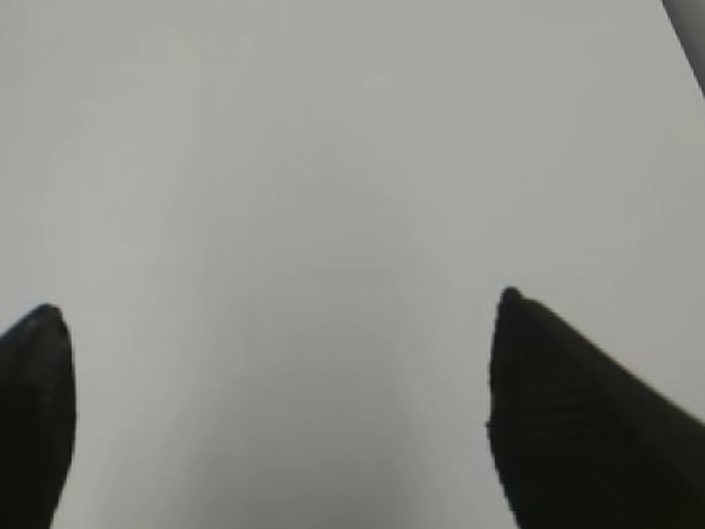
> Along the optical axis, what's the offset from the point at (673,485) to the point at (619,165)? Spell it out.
Thirty-six centimetres.
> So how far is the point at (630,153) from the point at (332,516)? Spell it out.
Twenty-five centimetres.
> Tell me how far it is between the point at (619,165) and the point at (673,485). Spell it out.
Thirty-nine centimetres.
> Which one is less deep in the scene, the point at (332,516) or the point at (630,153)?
The point at (332,516).
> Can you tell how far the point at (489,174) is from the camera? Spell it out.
Forty-three centimetres.
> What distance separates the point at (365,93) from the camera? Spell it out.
Forty-four centimetres.
